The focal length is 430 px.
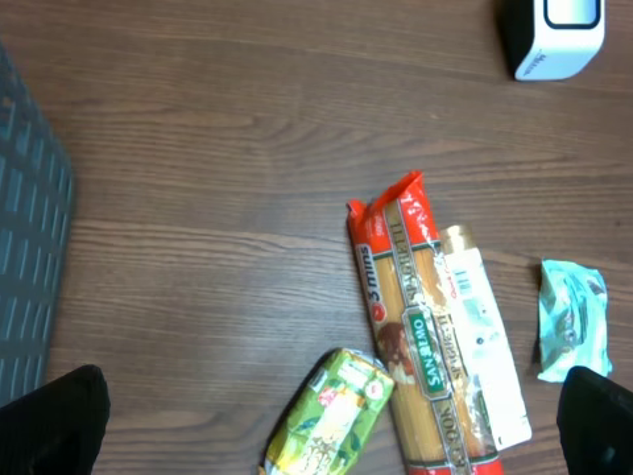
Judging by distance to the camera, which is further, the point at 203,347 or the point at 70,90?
the point at 70,90

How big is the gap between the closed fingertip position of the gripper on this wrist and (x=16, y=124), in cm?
26.3

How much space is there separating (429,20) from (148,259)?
1.375 ft

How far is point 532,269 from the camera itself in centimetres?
45.1

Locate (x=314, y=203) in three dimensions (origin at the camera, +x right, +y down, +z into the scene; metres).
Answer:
(-0.002, -0.034, 0.432)

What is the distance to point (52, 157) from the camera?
321 millimetres

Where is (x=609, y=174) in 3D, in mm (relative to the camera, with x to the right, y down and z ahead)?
(348, -74, 497)

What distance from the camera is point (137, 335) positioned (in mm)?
379

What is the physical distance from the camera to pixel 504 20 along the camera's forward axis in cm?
51.5

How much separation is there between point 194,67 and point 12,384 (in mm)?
328

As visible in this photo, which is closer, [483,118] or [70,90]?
[70,90]

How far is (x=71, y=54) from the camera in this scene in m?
0.431

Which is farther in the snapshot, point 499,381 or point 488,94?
point 488,94

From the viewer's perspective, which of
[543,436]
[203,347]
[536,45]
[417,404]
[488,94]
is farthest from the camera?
[488,94]

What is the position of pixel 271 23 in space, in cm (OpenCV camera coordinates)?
(-5.0, -23.8, 47.5)

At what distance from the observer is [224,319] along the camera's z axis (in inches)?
15.46

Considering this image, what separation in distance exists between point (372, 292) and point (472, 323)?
3.82 inches

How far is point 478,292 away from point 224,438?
0.259 meters

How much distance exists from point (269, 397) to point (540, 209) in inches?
13.80

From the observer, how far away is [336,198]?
437 mm

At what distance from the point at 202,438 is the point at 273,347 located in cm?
9.6

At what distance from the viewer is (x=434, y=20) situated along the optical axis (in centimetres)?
51.1

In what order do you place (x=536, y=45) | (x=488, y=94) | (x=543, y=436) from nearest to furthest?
1. (x=543, y=436)
2. (x=536, y=45)
3. (x=488, y=94)

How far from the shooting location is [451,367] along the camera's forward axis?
1.178 feet

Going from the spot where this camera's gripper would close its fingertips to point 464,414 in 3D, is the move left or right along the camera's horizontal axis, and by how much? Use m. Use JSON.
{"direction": "right", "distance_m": 0.121}

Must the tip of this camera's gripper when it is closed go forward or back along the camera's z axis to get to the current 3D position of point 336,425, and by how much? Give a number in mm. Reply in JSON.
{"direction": "forward", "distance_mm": 261}

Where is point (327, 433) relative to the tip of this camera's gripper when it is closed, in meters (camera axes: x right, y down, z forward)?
(0.008, 0.129, 0.259)
